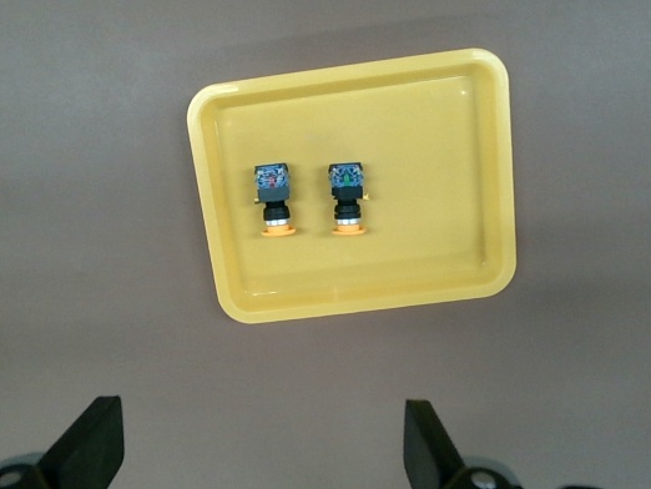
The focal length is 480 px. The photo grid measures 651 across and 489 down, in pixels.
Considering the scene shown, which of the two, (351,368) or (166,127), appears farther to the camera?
(351,368)

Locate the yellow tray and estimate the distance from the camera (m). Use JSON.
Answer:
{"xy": [423, 272], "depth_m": 0.567}

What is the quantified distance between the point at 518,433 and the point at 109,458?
58.9cm

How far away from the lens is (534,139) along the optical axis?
533 millimetres

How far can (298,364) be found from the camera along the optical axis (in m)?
0.590

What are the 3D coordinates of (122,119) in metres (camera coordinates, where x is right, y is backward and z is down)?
(-0.226, -0.522, -0.140)

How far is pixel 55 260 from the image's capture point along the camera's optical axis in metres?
0.557

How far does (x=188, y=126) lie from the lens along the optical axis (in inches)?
19.57

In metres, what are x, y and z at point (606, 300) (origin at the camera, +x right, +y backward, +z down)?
(0.326, -0.575, 0.064)

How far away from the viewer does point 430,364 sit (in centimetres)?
59.1

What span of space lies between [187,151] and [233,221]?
93 mm

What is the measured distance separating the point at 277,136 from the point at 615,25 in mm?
370

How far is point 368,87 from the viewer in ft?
1.702

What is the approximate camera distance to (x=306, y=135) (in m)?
0.529

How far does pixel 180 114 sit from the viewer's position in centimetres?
52.2

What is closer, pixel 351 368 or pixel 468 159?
pixel 468 159

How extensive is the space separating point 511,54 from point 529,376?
372mm

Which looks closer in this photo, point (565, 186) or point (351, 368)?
point (565, 186)
